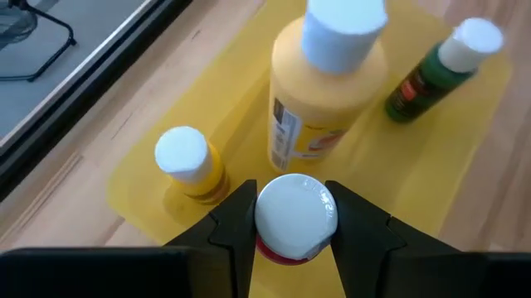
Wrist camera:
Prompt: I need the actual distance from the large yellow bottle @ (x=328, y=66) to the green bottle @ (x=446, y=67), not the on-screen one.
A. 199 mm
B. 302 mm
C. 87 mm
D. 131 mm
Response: D

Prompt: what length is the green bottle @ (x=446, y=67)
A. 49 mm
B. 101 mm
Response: B

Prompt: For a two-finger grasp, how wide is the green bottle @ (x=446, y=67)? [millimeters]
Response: 31 mm.

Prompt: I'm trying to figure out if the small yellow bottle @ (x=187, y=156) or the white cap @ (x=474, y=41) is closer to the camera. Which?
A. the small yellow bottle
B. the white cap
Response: A

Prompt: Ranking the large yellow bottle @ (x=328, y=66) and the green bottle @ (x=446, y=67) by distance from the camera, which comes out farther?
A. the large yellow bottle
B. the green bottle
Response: B

